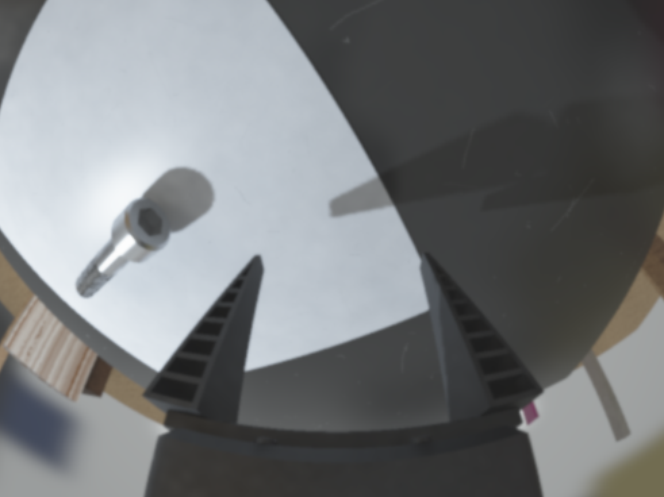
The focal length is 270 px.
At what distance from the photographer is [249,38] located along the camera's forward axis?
0.277 ft

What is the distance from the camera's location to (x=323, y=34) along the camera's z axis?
86 millimetres

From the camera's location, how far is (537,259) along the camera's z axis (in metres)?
0.166

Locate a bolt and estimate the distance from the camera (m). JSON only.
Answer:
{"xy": [126, 245], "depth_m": 0.109}

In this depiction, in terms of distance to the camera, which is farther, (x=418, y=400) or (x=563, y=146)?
(x=418, y=400)

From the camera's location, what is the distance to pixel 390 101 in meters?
0.105

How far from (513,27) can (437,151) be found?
0.078 metres

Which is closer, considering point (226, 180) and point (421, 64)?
point (421, 64)

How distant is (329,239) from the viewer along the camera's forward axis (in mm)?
148

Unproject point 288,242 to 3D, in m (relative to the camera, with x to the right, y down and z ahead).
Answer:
(-0.024, -0.003, 0.149)

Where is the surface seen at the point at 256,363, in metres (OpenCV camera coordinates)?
(-0.072, 0.109, 0.235)

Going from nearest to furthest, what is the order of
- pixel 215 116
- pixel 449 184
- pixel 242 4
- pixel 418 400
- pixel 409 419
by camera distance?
pixel 242 4, pixel 215 116, pixel 449 184, pixel 418 400, pixel 409 419

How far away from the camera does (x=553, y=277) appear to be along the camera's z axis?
7.07 inches

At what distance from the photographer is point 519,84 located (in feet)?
0.307

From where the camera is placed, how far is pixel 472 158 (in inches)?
4.73

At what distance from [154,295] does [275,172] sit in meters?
0.140

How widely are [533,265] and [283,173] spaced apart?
189mm

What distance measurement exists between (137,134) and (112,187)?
0.040 metres
